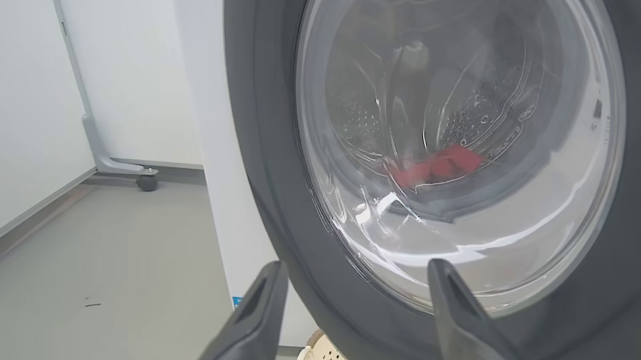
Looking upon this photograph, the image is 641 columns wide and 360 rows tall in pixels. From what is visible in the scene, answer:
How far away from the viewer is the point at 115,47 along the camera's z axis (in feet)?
3.16

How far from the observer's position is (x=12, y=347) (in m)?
0.49

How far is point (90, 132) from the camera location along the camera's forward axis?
1.05 m

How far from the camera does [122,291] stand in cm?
61.5
